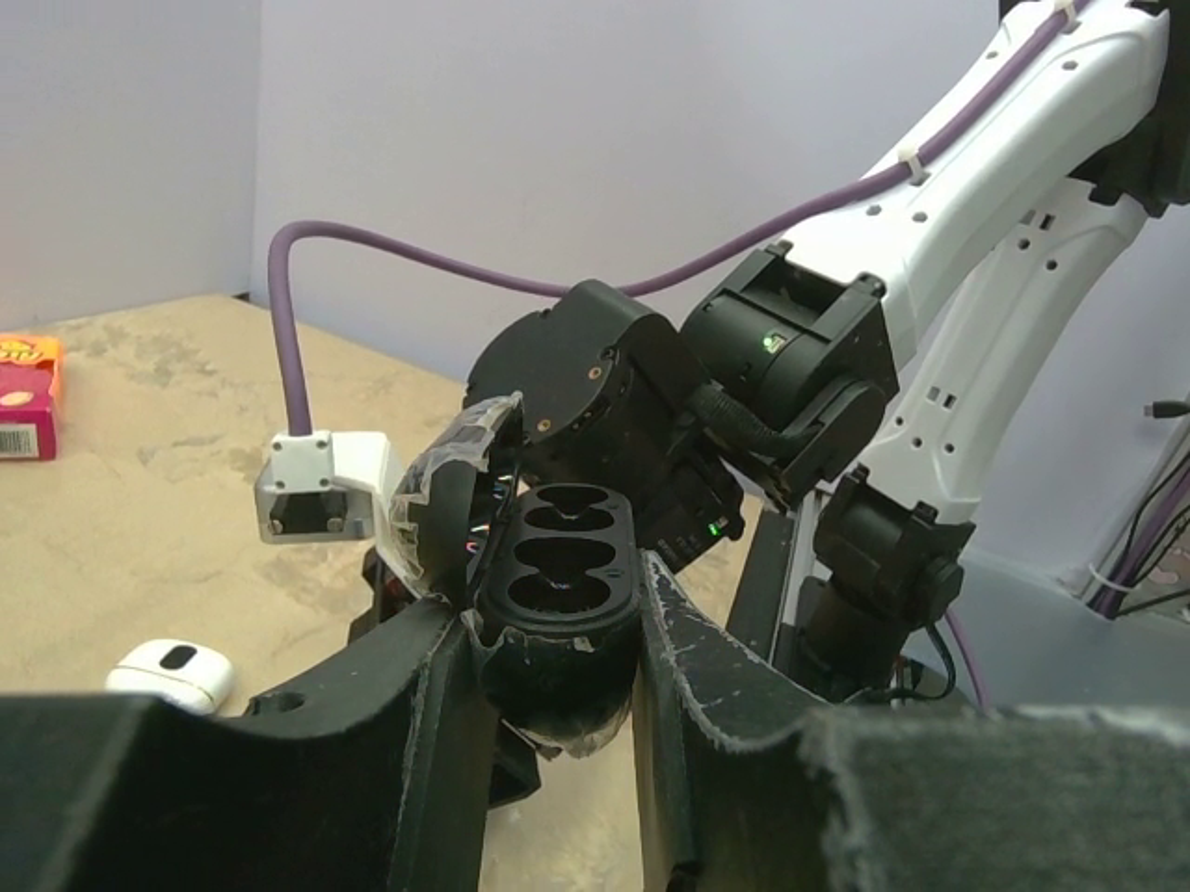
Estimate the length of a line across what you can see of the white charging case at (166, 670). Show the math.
Physical size ≈ 5.3 cm
Edges: (121, 660), (233, 687)
Apparent size = √((233 - 121)² + (687 - 660)²) = 115 px
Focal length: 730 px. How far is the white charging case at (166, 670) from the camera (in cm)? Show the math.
Depth = focal length × physical size / apparent size = 730 × 5.3 / 115 = 33.6 cm
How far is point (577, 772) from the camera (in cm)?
39.1
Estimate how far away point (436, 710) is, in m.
0.077
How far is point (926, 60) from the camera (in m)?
0.610
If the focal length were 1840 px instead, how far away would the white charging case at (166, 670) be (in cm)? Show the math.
Depth = focal length × physical size / apparent size = 1840 × 5.3 / 115 = 84.8 cm
